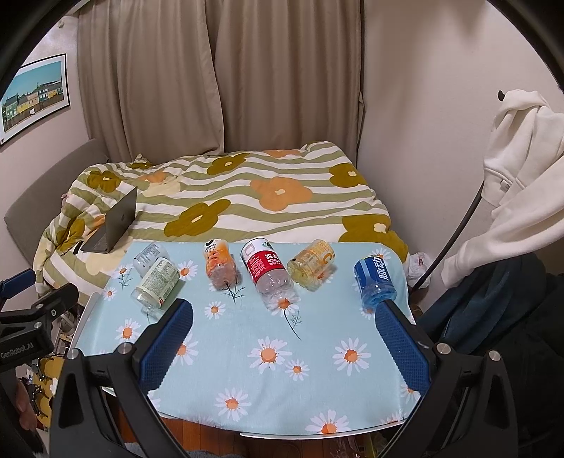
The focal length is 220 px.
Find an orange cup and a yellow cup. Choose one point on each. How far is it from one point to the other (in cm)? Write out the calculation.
Orange cup: at (220, 266), depth ≈ 38.4 cm
Yellow cup: at (312, 264), depth ≈ 38.9 cm
Gap in the image plane ≈ 16.7 cm
Depth gap = 38.9 − 38.4 = 0.5 cm
Total distance = √(gap in the image plane² + depth gap²) = √(16.7² + 0.5²) = 16.7 cm
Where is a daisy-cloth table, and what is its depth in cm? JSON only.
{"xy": [247, 398], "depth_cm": 25.7}
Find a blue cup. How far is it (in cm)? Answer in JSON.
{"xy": [374, 282], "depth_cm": 34.6}
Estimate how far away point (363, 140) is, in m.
1.31
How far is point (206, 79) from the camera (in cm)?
102.5
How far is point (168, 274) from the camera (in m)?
0.38
